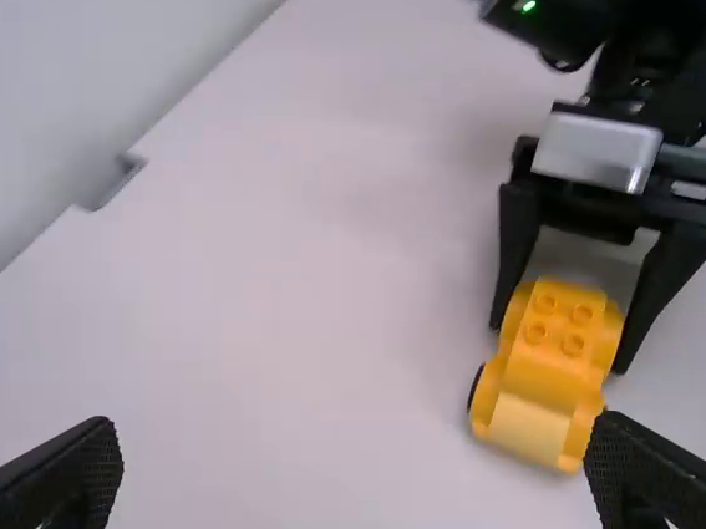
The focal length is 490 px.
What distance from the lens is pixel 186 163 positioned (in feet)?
1.353

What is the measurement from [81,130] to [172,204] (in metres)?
0.116

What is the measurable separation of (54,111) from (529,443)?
16.49 inches

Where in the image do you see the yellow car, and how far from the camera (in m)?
[547,374], 0.218 m

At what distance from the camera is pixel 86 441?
0.274ft

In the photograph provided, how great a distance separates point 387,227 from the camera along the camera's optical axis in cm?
34.0

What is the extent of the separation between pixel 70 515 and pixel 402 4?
1.785 ft

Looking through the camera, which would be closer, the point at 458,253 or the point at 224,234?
the point at 458,253

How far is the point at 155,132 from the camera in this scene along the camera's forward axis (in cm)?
44.7

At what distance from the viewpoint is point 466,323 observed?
289mm

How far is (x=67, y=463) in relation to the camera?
78mm

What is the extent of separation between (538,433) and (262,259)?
206 millimetres

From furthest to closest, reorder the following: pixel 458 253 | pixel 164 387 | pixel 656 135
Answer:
pixel 458 253, pixel 164 387, pixel 656 135

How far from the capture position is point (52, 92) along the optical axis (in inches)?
15.15

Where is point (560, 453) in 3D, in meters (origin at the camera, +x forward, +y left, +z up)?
(0.220, -0.095, -0.086)

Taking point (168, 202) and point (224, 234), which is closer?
point (224, 234)

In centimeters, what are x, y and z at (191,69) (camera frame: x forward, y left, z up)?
(49.3, 16.5, 19.9)

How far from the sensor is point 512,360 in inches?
8.77
